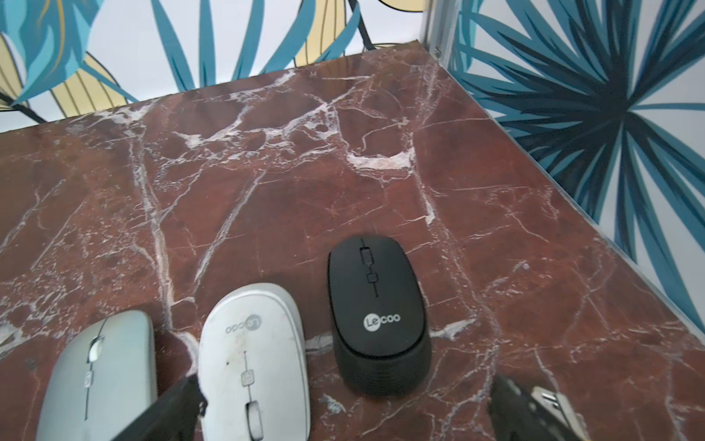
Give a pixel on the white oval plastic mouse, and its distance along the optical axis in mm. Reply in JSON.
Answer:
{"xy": [254, 378], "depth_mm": 157}

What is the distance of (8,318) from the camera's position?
0.678ft

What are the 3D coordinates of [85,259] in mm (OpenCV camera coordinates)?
(-215, 29, 233)

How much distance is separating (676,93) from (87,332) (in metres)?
0.425

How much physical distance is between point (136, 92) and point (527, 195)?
0.462 meters

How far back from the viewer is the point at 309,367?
0.185m

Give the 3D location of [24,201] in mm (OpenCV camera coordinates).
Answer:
(-307, -16, 269)

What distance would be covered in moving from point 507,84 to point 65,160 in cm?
49.4

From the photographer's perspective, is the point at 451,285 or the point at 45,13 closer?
the point at 451,285

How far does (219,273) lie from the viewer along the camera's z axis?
223 millimetres

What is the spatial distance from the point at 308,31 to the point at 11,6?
0.999 ft

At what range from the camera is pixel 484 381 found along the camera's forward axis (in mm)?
180

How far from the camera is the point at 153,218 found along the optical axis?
0.834ft

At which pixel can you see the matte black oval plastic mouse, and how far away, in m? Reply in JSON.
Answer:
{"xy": [379, 316], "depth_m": 0.171}

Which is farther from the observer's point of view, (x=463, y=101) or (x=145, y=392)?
(x=463, y=101)

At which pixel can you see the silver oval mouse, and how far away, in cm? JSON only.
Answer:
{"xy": [98, 398], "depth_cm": 15.5}

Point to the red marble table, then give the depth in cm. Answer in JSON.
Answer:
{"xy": [247, 167], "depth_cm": 28.6}

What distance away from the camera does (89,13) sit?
1.015ft

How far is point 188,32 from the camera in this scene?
350mm

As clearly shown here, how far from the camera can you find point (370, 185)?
269mm

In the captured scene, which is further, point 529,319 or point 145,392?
point 529,319
